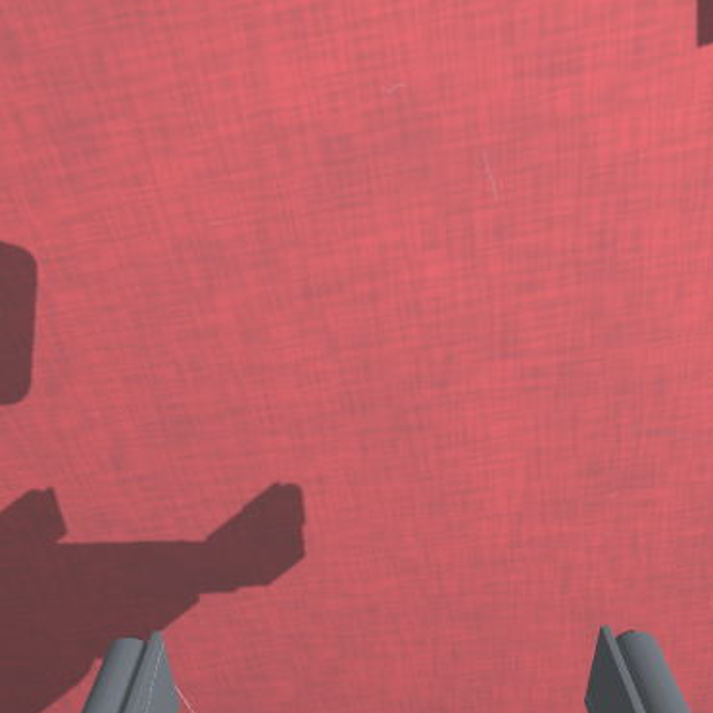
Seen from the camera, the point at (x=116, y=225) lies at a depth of 8 inches.
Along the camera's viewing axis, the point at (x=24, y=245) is 9 inches out.
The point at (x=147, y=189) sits 8 inches from the camera.
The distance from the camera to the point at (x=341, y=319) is 9 inches.
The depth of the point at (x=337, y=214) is 8 inches.
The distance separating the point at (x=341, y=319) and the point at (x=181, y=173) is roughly 3 inches.
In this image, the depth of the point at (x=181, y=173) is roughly 8 inches.
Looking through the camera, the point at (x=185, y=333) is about 9 inches away.
